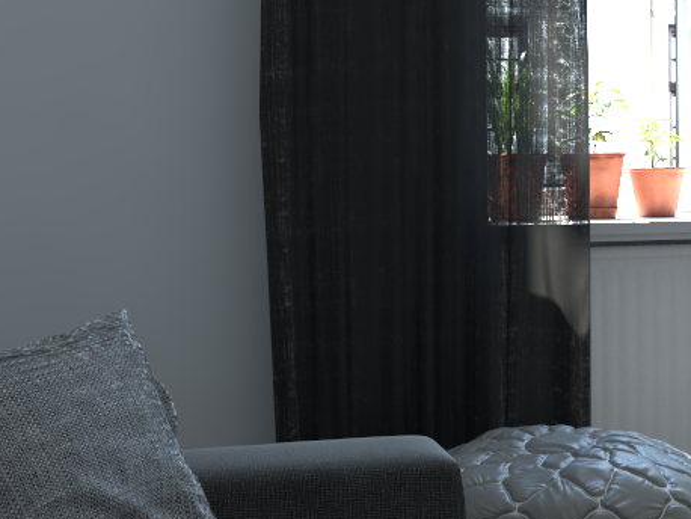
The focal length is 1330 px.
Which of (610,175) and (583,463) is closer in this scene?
(583,463)

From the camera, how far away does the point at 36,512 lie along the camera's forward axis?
158 cm

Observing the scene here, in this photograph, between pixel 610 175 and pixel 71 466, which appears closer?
pixel 71 466

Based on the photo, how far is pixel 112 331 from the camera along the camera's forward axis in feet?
6.09

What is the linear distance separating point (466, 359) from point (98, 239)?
0.90 meters

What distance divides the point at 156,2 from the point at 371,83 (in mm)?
533

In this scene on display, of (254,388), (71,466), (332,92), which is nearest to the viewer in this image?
(71,466)

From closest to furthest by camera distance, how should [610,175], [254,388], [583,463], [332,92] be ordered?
[583,463], [332,92], [254,388], [610,175]

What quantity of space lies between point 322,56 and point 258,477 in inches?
52.4

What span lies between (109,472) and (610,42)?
2.52m

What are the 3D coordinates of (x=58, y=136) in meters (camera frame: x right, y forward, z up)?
(-0.65, 3.07, 0.28)

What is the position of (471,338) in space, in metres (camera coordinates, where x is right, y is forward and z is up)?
(0.30, 3.12, -0.19)

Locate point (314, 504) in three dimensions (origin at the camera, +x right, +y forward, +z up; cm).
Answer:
(-4, 191, -35)

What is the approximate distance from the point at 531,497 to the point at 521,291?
2.81ft

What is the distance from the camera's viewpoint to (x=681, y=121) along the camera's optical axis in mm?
3822

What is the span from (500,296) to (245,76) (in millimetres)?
790

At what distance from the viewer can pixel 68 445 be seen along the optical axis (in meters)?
1.65

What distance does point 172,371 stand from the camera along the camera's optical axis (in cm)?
315

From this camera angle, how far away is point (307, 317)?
10.0 ft

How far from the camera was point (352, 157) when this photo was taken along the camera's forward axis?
3024mm

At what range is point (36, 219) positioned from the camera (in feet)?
10.1

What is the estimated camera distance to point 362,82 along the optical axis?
9.93 ft

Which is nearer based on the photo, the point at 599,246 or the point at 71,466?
the point at 71,466
